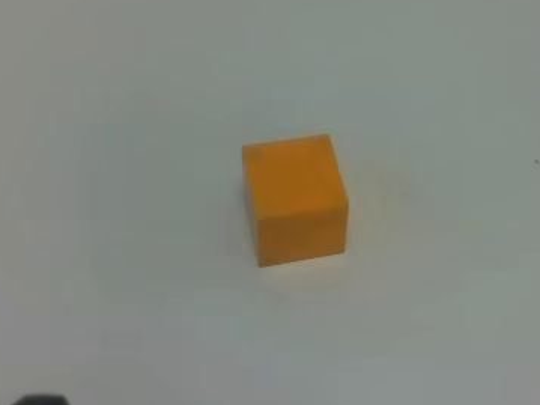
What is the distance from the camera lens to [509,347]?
380 millimetres

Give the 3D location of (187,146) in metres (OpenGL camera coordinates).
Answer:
(-0.040, 0.027, -0.451)

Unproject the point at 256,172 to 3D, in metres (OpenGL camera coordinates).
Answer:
(-0.006, 0.013, -0.392)

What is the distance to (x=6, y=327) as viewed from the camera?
393 mm

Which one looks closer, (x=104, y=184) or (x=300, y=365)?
(x=300, y=365)

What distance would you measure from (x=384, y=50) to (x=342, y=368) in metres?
0.19

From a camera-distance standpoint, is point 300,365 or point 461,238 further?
point 461,238

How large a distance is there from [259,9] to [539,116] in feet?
0.54

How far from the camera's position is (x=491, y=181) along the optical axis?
43.4 centimetres

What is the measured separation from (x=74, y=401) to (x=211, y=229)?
96mm

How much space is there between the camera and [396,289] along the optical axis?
39.8 centimetres

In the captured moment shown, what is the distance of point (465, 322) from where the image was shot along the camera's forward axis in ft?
1.27

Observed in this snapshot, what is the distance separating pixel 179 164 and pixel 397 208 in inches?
4.22

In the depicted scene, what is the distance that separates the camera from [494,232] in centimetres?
41.6

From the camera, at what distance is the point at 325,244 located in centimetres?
40.3

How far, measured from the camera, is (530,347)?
0.38 m

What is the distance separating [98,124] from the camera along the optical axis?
0.46 m

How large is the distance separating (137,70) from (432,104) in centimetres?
15.4

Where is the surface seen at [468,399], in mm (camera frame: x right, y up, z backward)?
(81, -80, -366)

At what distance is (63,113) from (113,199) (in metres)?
0.06

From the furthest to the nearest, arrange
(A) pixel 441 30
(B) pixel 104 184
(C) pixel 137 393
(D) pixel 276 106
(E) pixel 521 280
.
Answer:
(A) pixel 441 30, (D) pixel 276 106, (B) pixel 104 184, (E) pixel 521 280, (C) pixel 137 393

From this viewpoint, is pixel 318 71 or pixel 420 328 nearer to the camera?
pixel 420 328

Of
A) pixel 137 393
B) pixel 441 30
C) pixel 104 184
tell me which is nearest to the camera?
pixel 137 393
